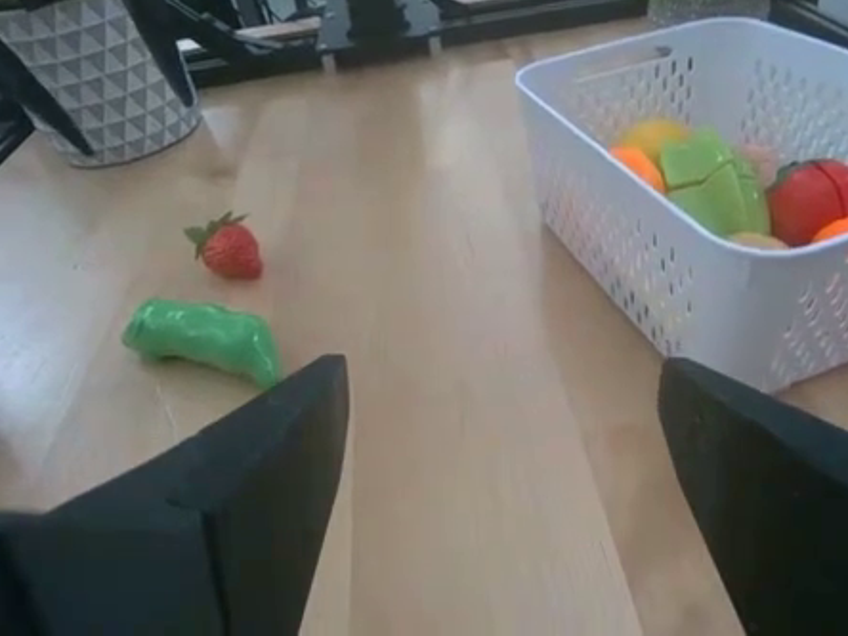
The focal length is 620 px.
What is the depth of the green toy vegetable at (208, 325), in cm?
29.4
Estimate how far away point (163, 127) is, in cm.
51.4
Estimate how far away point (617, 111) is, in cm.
35.8
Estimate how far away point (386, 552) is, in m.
0.224
